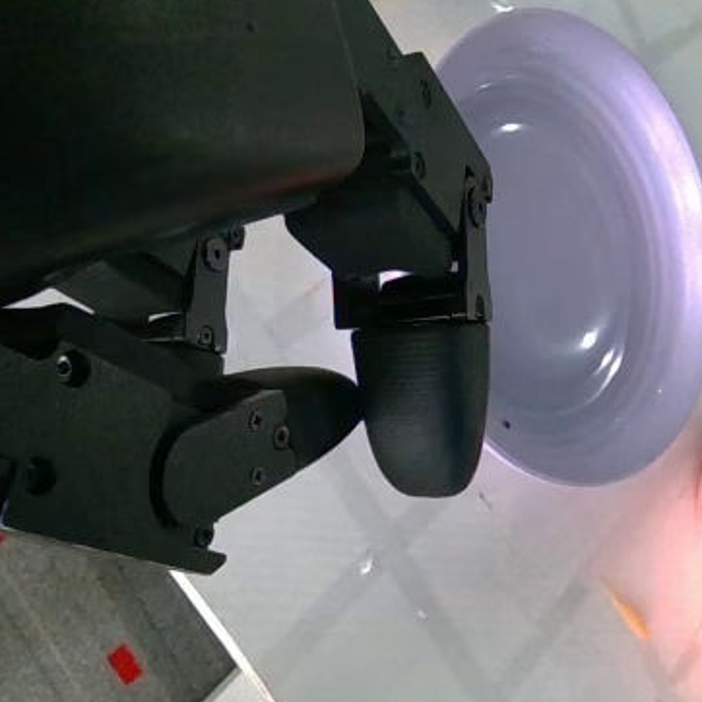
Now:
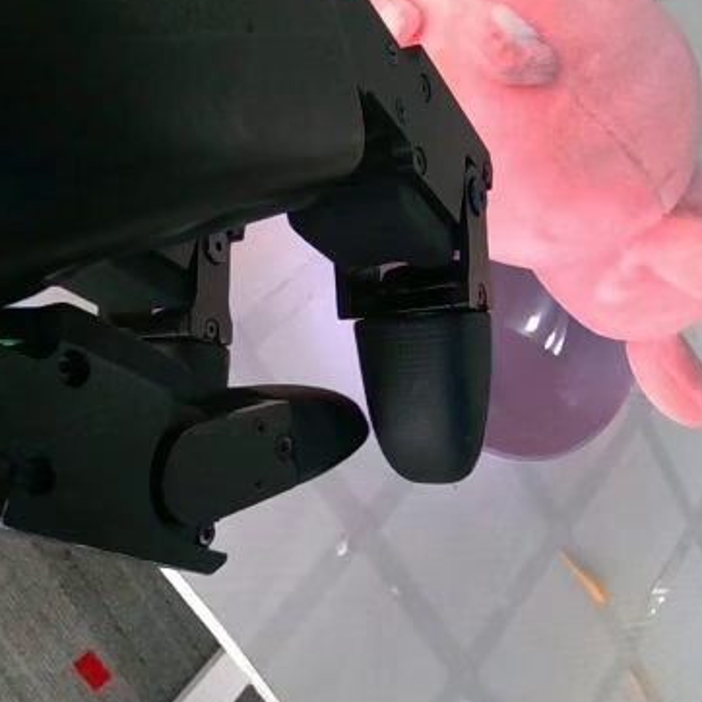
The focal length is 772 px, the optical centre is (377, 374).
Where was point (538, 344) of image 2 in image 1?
[592, 362]
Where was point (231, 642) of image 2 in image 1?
[240, 654]
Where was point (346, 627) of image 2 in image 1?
[366, 649]
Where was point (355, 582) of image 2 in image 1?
[379, 603]
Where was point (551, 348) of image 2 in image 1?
[607, 368]
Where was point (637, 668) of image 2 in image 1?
out of view
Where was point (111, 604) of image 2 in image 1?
[147, 599]
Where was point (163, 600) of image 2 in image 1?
hidden
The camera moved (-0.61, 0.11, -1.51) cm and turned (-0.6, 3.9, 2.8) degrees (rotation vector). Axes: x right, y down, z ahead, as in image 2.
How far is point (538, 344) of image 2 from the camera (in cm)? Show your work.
In image 1: (592, 362)
Lens distortion: small
Without the rotation = (592, 362) rotated by (0.6, -3.9, -2.8) degrees = (535, 345)
Disparity in x = 535 - 538 = -3 px, too small to triangulate
Depth ≈ 37.9 cm
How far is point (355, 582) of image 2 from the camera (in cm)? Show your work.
In image 1: (379, 603)
Lens distortion: small
Without the rotation = (379, 603) rotated by (0.6, -3.9, -2.8) degrees = (337, 596)
Disparity in x = 337 - 355 = -18 px
Pixels from centre = 337 - 377 = -40 px
Depth = (focal length · move right - pixels from centre · move ahead) / disparity = (772 · (-0.61) - (-40) · (-1.51)) / (-18) = (-470.92 - 60.4) / (-18) = -531.32 / (-18) = 29.5 cm
